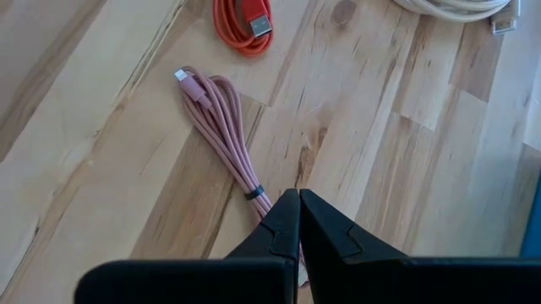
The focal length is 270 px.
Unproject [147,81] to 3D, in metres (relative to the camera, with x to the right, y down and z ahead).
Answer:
(-0.086, -0.048, 0.184)

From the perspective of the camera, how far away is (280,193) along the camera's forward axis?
7.58 inches

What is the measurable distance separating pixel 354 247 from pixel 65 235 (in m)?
0.18

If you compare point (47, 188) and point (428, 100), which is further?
point (428, 100)

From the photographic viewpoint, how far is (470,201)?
0.23 m

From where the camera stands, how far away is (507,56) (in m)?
0.26

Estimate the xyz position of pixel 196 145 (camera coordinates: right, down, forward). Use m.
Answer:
(-0.053, -0.005, 0.185)

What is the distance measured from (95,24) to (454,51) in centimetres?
28.9

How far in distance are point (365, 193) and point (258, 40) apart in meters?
0.14

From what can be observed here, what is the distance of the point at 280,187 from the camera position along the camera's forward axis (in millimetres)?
193

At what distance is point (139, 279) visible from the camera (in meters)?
0.03

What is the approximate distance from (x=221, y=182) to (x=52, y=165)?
0.10 metres

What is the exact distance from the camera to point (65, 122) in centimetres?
16.9

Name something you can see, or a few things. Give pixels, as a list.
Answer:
- coiled pink cable (221,127)

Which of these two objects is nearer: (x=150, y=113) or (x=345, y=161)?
(x=150, y=113)

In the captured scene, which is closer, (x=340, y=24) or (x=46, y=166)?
(x=46, y=166)

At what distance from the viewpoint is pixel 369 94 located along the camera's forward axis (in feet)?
0.72

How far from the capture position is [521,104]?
253 mm
